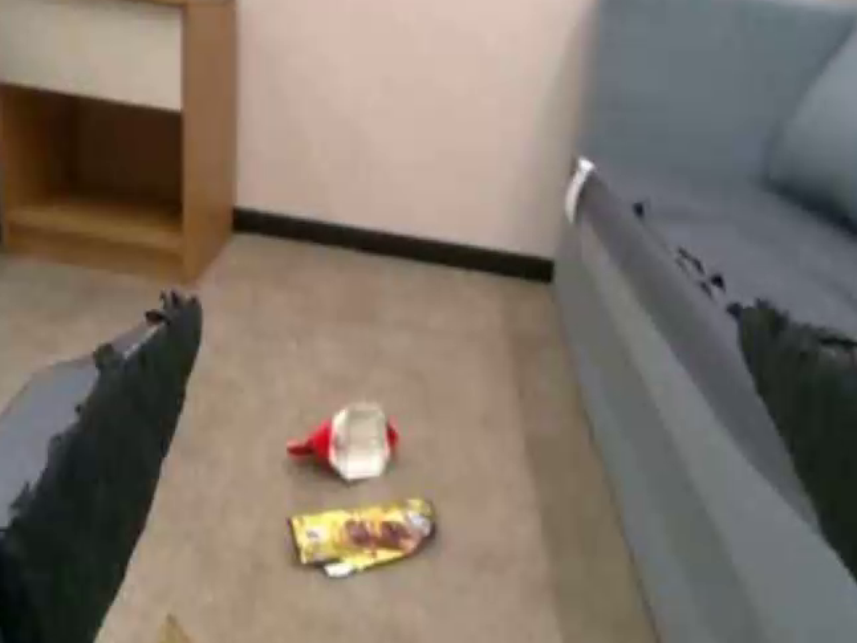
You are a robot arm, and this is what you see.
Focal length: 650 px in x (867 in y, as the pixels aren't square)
The real-world length of the gold wrapper at pixel (345, 540) comes to approximately 180 mm.
From the lens, the nightstand at pixel (110, 76) is about 1249 mm away.
